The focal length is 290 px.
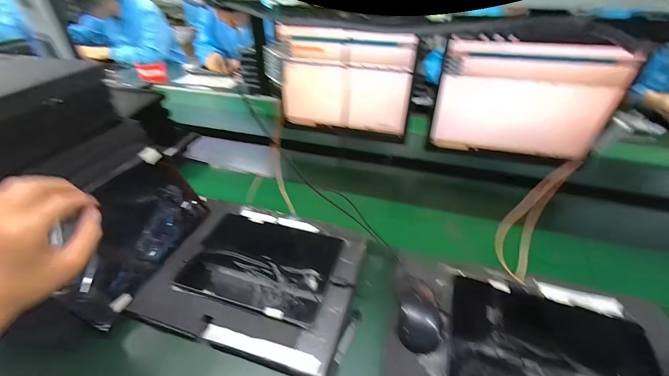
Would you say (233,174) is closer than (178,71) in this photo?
Yes

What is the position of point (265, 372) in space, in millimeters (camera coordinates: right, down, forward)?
(-96, 255, 406)

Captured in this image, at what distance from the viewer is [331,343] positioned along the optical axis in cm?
41.8

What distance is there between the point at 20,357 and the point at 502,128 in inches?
36.32

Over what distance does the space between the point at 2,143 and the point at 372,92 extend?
26.02 inches

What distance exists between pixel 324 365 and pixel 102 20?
74.17 inches

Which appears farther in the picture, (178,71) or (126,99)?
(178,71)

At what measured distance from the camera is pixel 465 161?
747 mm

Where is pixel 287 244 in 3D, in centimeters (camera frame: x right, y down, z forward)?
(-10.9, 13.0, 67.5)

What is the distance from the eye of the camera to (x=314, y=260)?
695 millimetres

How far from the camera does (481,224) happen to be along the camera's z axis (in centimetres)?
71.4

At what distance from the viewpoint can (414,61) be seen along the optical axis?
2.177 ft

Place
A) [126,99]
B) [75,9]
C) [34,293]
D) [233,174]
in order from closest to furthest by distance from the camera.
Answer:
[34,293]
[126,99]
[233,174]
[75,9]

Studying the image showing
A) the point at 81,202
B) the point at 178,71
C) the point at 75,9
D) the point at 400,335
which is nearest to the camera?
the point at 81,202

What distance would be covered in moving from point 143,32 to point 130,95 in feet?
4.168

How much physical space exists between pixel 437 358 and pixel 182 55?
6.879 ft

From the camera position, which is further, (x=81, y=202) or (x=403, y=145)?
(x=403, y=145)

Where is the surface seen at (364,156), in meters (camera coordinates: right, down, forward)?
(0.087, -0.091, 0.841)

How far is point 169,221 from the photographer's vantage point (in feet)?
1.802

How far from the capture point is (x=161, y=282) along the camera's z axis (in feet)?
1.581

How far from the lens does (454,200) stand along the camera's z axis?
30.14 inches

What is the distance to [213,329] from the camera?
1.417 feet

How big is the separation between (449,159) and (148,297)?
0.710m
